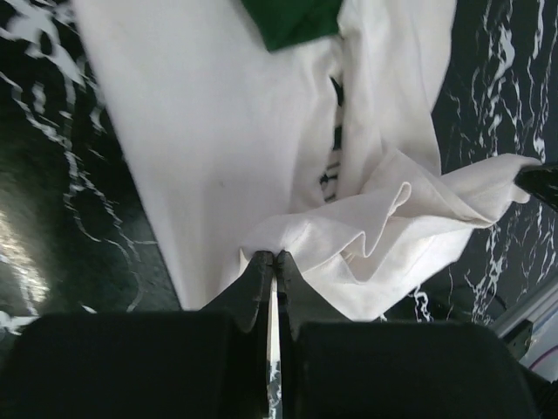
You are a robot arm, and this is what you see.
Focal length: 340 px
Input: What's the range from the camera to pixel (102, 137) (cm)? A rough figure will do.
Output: About 16 cm.
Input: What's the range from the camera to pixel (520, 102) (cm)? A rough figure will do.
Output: About 34 cm.
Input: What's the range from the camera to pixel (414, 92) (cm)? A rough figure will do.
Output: About 23 cm.
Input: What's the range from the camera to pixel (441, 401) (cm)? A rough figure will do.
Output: About 3 cm.
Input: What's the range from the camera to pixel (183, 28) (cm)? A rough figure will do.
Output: About 17 cm.
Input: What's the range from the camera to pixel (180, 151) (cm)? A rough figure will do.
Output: About 18 cm.
